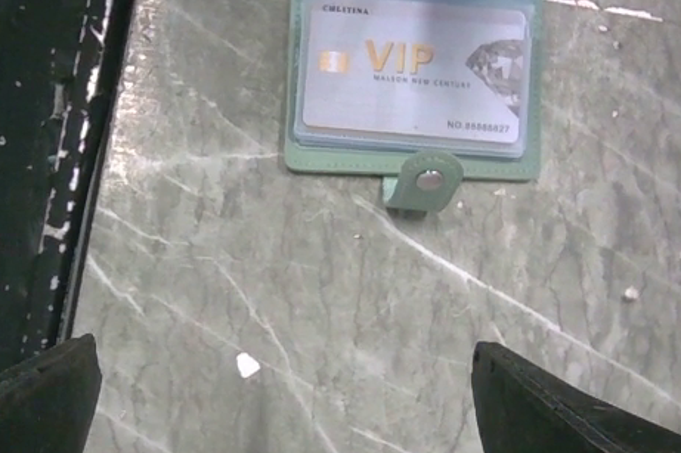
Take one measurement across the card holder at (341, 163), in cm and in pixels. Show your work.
True size ≈ 9.9 cm
Edges: (288, 69), (536, 69)
Apparent size = 536 - 288 = 248 px
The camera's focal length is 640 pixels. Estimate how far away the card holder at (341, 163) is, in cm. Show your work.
Distance = focal length * true size / apparent size = 640 * 9.9 / 248 = 25.5 cm
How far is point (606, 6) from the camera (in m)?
0.266
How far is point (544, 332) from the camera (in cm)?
26.3
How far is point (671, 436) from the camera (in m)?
0.090
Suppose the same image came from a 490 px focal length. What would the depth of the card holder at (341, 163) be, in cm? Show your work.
Distance = focal length * true size / apparent size = 490 * 9.9 / 248 = 19.6 cm
